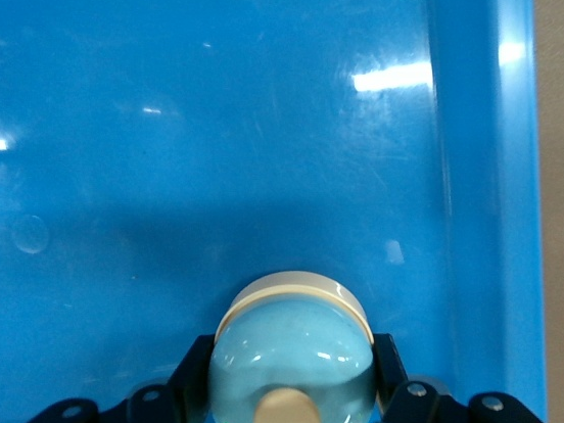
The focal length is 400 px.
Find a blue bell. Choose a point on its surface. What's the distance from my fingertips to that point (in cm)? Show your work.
Where the fingertips would meet: pixel (294, 350), depth ~ 16.4 cm
Blue bell: pixel (292, 365), depth ~ 11.8 cm
Ahead = object depth - fingertip depth = 11.8 - 16.4 = -4.6 cm
Right of the fingertips ~ 0.3 cm
Down from the fingertips ~ -1.2 cm
Straight-line distance = sqrt(ahead**2 + right**2 + down**2) = sqrt((-4.6)**2 + 0.3**2 + (-1.2)**2) = 4.8 cm
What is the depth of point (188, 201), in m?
0.16
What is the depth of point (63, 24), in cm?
15.3
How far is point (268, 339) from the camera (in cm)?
12.1
